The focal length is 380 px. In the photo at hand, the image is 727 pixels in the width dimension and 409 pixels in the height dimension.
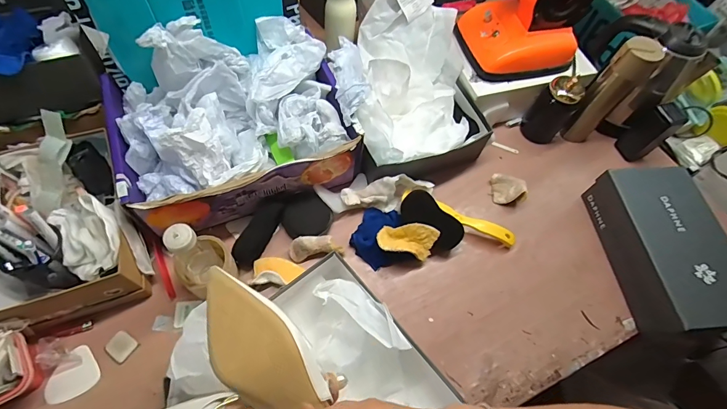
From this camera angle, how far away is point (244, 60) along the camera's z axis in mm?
698

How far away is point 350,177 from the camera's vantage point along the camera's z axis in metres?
0.750

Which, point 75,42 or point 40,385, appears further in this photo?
point 75,42

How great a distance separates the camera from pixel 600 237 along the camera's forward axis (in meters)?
0.758

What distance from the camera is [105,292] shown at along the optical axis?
588mm

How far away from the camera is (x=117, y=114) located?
64.8cm

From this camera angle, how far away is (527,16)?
0.746 m

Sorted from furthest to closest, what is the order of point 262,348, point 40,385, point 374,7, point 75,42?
point 374,7, point 75,42, point 40,385, point 262,348

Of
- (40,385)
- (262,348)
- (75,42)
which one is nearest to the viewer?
(262,348)

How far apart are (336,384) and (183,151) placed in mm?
448

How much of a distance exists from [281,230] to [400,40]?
0.484m

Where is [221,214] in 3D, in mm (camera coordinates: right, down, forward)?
(-262, 19, 686)

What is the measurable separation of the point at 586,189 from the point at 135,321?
0.886 m

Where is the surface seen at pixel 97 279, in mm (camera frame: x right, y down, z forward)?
(-414, 118, 575)

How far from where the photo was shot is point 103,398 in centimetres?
57.2

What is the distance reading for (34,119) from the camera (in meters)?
0.651

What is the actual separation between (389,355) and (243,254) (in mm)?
302

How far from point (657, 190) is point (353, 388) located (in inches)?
25.85

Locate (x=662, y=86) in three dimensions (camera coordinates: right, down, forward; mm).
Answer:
(616, -243, 804)

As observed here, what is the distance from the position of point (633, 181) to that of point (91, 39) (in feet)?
3.263

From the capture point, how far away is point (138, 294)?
614 mm

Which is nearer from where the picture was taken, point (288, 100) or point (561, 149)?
point (288, 100)
